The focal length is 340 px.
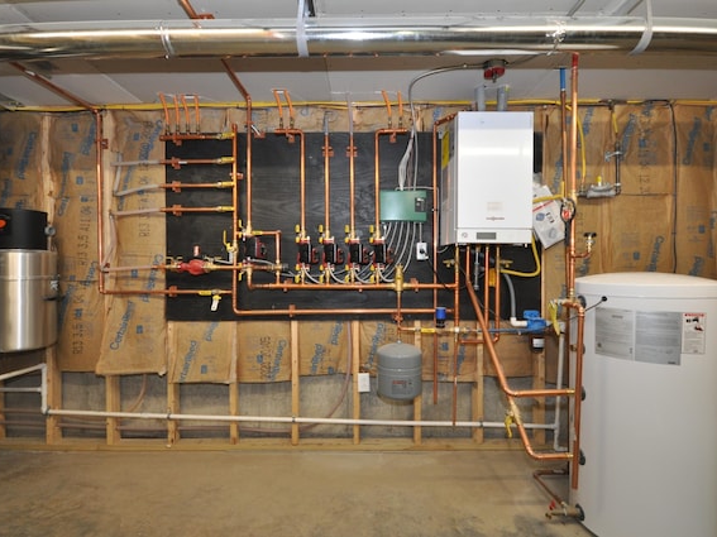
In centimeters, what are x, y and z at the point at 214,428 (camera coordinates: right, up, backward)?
(-107, -119, -251)

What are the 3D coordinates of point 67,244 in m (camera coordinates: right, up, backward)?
(-2.14, 0.18, -2.47)

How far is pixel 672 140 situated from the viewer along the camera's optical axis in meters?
2.45

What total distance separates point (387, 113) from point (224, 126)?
3.89 feet

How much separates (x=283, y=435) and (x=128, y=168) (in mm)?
2260

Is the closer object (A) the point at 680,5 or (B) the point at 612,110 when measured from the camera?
(A) the point at 680,5

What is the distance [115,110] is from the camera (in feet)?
8.06

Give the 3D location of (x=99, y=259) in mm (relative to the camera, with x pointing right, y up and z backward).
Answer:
(-1874, 64, -2424)

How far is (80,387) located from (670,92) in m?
4.70

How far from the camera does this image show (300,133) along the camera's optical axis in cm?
240

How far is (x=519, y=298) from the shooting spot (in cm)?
245

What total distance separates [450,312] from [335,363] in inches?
35.6

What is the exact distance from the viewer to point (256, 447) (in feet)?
8.00

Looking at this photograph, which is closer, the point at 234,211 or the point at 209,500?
the point at 209,500

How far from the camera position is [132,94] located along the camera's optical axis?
2314 mm

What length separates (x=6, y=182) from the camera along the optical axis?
2490mm

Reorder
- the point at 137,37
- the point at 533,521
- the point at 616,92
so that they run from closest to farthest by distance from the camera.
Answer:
the point at 137,37
the point at 533,521
the point at 616,92

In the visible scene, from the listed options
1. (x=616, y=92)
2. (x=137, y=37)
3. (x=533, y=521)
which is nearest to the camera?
(x=137, y=37)

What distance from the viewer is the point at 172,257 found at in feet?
7.98

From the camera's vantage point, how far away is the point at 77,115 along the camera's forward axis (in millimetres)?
2492

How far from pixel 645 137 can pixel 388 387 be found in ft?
8.25

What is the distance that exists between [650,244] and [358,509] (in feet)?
8.62
